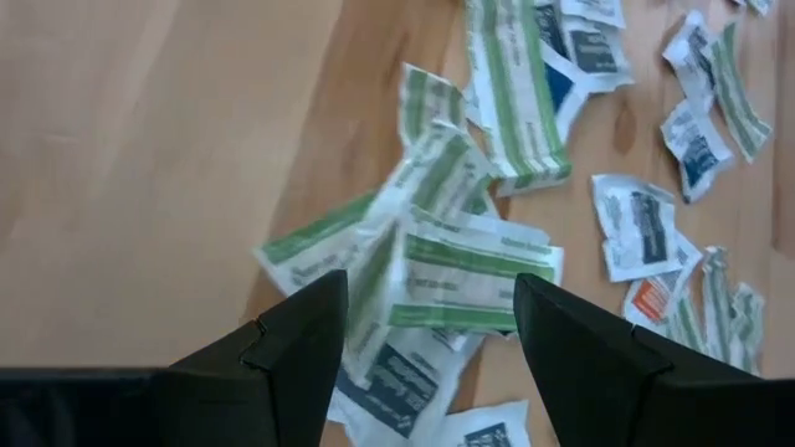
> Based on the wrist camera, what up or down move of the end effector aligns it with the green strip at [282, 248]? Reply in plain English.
Roughly 0.8 cm up.
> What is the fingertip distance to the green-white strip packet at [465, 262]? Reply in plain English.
Approximately 3.4 cm.
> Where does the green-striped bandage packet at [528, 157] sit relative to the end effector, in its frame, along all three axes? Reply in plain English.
That's 4.3 cm to the right, 2.6 cm up and 7.0 cm forward.
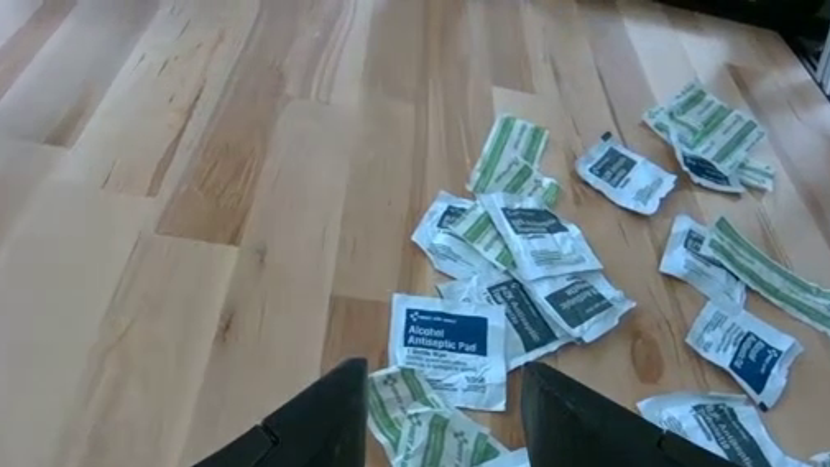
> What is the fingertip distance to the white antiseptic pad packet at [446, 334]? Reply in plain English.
Approximately 12.6 cm.
